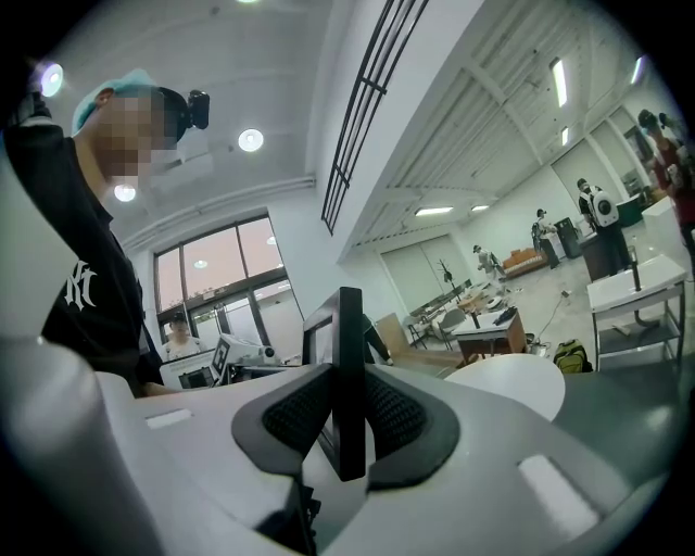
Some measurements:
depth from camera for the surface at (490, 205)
414 centimeters
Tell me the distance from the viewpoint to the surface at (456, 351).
223 centimeters
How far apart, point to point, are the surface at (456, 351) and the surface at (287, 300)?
342 centimeters
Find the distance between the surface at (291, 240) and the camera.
365 centimeters
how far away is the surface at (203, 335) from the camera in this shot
284 centimeters
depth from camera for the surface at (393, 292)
404 centimeters
